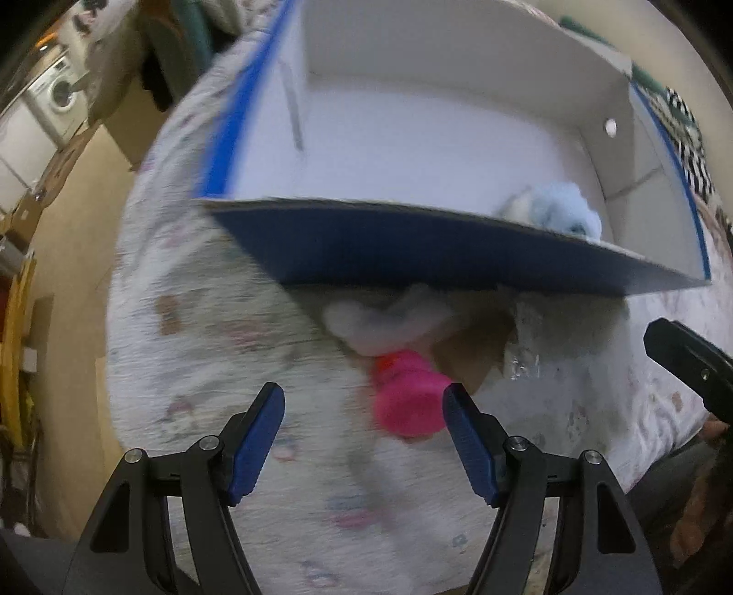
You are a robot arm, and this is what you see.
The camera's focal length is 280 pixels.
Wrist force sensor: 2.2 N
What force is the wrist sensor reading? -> 2.2 N
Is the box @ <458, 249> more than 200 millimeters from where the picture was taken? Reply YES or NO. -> NO.
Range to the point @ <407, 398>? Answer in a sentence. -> Its depth is about 134 millimeters.
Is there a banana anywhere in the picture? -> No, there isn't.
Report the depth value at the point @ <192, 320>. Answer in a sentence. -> I'd say 164 millimeters.
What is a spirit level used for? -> It is used to check whether a surface is perfectly horizontal or vertical.
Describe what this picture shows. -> Black gripper fingers are held over a patterned pale cloth, near a bright pink object and an open white box with blue outer sides that has a light blue fluffy item inside.
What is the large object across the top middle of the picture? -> An open box
